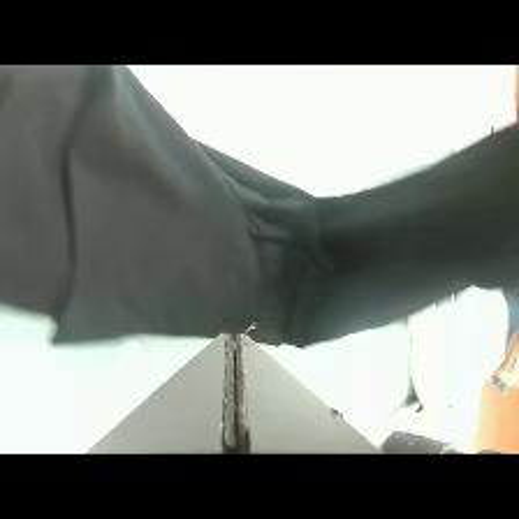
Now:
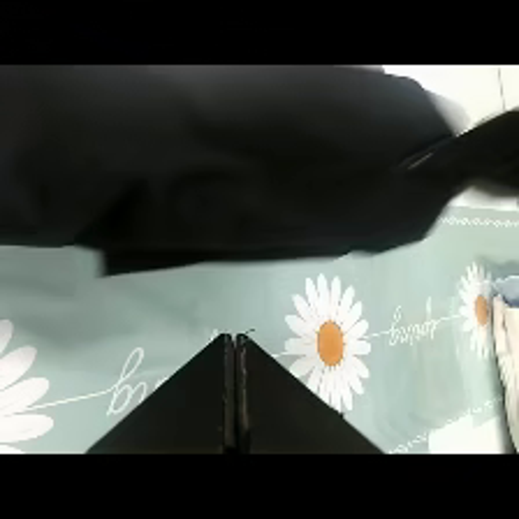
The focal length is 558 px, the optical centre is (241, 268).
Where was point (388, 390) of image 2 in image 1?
[304, 365]
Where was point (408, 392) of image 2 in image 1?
[324, 363]
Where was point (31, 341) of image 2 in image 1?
out of view
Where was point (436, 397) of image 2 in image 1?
[350, 361]
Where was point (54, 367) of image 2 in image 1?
out of view
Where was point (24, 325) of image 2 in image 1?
out of view
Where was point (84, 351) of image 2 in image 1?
out of view
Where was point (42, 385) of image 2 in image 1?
out of view
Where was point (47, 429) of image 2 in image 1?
out of view
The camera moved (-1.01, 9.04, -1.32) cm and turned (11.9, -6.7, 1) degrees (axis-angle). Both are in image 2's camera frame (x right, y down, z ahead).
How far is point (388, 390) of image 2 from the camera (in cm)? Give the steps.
Same point in image 1: (304, 365)
Lens distortion: small
Corrected for the turn = (304, 365) rotated by (-11.9, 6.7, -1) degrees = (380, 493)
Shift in y = 493 − 390 = 103 px
Pixels from centre = 493 − 268 = 225 px
Depth = (focal length × move down − pixels from centre × move ahead) / shift = (558 × 9.04 − 225 × (-1.32)) / 103 = (5044.32 − (-297)) / 103 = 5341.32 / 103 = 51.9 cm
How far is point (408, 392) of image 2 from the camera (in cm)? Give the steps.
Same point in image 1: (324, 363)
Lens distortion: small
Corrected for the turn = (324, 363) rotated by (-11.9, 6.7, -1) degrees = (403, 491)
Shift in y = 491 − 392 = 99 px
Pixels from centre = 491 − 268 = 223 px
Depth = (focal length × move down − pixels from centre × move ahead) / shift = (558 × 9.04 − 223 × (-1.32)) / 99 = (5044.32 − (-294.36)) / 99 = 5338.68 / 99 = 53.9 cm
